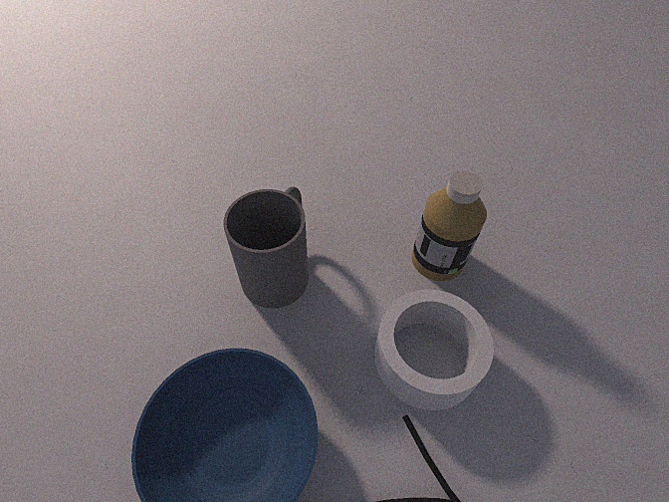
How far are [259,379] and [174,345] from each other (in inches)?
4.07

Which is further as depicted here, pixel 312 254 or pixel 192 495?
pixel 312 254

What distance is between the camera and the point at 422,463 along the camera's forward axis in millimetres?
388

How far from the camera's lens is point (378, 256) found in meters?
0.514

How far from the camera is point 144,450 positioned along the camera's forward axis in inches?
14.05

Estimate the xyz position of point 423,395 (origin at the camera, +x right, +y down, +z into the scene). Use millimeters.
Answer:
(77, 126, 386)

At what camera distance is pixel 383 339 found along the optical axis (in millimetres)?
403

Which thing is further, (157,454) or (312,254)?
(312,254)

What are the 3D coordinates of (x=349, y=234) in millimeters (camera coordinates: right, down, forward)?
(18, -20, 532)

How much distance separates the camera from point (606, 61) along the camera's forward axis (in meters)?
0.750

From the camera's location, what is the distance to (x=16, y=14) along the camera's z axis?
826 millimetres

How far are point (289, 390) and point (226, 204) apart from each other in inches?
10.36

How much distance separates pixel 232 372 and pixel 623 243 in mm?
468

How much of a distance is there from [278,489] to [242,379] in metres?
0.099

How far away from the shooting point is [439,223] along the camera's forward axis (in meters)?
0.428

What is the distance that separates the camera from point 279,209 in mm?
449

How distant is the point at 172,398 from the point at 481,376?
0.892 feet

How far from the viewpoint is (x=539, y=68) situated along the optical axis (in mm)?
737

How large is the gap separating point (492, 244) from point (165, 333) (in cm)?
38.1

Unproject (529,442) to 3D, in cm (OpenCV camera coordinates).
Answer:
(17.4, 17.1, 40.0)
